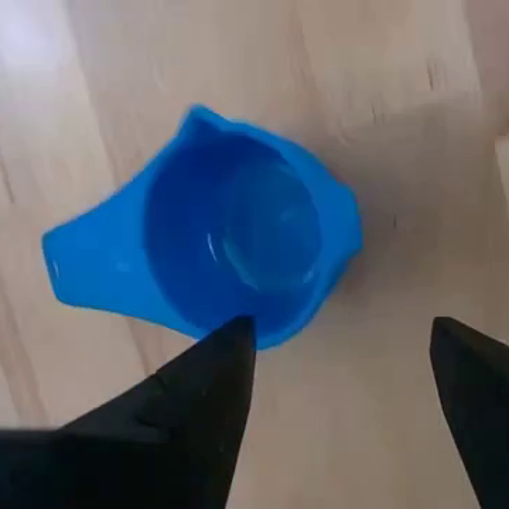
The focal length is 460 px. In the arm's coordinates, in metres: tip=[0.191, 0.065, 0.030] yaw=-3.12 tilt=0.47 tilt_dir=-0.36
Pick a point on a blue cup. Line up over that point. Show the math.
Blue cup: pixel (232, 242)
Going straight down, the gripper lands at: (386, 296)
Gap right in the image ~ -0.049 m
Gap up in the image ~ 0.015 m
Image right, in the arm's axes = (cos(yaw), sin(yaw)) = (cos(-3.12), sin(-3.12)) = (-1.000, -0.022)
Image up, in the arm's axes = (-sin(yaw), cos(yaw)) = (0.022, -1.000)
Move = gap right * image right + gap up * image up = -0.049 * (-1.000, -0.022) + 0.015 * (0.022, -1.000) = (0.049, -0.014) m
New position = tip + move = (0.191, 0.065) + (0.049, -0.014) = (0.240, 0.051) m
Length of the move = sqrt(0.049**2 + (-0.014)**2) = 0.051 m
Lined up to begin with (within 0.02 m)? 0.051 >= 0.02, so no
